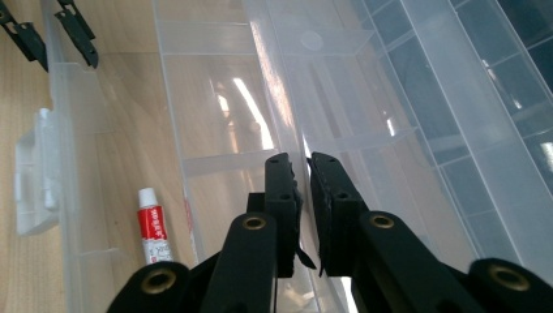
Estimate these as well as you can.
### Range to the glue tube @ (153, 228)?
About 233 mm.

### How much more distant from the viewpoint is point (118, 163) than point (59, 154)?
About 101 mm.

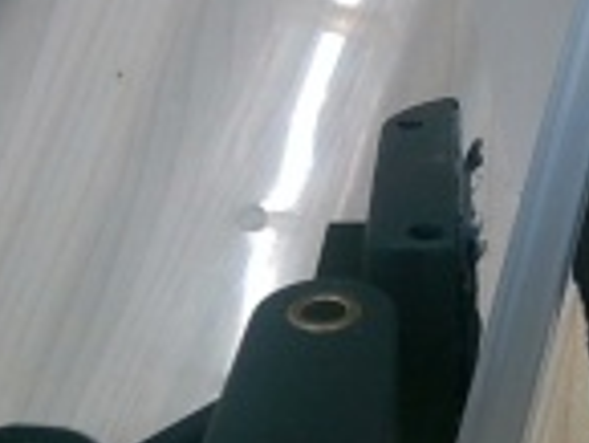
### Range to point (140, 193)?
About 203 mm.

### How much more distant from the viewpoint is point (152, 380) than point (50, 436)?
About 118 mm.

